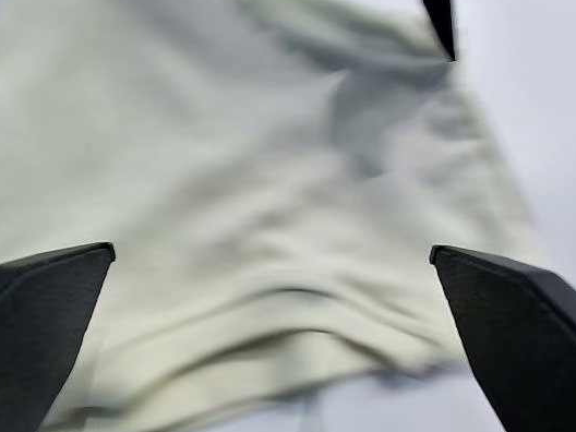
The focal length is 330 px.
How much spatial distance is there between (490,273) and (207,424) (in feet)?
0.353

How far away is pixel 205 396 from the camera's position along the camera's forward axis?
12.1 cm

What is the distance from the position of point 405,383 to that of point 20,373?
141 mm

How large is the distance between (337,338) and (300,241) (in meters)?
0.048

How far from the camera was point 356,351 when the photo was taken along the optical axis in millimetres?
145

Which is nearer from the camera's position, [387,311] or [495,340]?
[495,340]

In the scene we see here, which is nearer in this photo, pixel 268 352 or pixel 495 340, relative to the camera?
pixel 495 340

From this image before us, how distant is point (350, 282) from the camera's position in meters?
0.158

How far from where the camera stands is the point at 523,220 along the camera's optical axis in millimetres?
214

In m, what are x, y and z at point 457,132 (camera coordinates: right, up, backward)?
(0.114, 0.056, -0.231)

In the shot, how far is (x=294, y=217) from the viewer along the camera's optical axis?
166mm

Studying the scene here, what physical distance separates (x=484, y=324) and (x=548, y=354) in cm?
1.7

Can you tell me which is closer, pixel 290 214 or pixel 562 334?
pixel 562 334

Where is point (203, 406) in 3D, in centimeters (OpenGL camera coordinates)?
(-3.2, -7.1, -12.0)

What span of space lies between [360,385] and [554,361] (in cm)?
9.6

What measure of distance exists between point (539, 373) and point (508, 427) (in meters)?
0.017

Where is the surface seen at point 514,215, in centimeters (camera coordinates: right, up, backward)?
(14.2, 0.0, -21.4)

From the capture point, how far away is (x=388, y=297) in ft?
0.528

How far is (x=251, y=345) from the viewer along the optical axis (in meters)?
0.133

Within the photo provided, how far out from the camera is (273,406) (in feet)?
0.418

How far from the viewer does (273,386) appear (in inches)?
5.11
